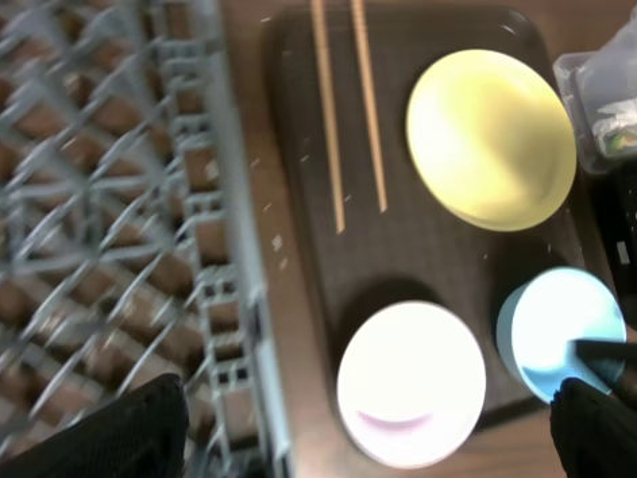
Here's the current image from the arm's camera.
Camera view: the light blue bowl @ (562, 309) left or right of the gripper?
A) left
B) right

B

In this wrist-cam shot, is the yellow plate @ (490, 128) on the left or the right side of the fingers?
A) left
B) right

B

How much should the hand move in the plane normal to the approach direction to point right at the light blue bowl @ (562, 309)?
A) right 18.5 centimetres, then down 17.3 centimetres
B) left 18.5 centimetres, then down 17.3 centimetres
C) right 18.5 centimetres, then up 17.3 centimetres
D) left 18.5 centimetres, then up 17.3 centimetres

A

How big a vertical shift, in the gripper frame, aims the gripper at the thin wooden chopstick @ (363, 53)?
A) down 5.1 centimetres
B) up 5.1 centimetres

B

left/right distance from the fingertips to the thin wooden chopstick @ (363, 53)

left 0.8 centimetres

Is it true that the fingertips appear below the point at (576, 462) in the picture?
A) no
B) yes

A

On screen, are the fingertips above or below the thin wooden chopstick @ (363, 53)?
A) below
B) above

A

